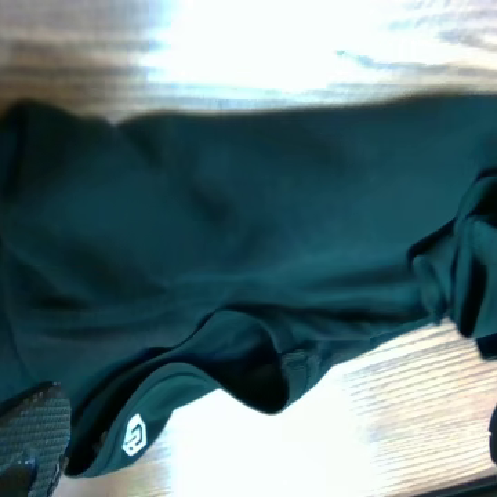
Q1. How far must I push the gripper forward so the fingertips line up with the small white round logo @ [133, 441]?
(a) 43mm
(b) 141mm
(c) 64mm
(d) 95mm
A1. d

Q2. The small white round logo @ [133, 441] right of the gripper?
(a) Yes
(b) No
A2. b

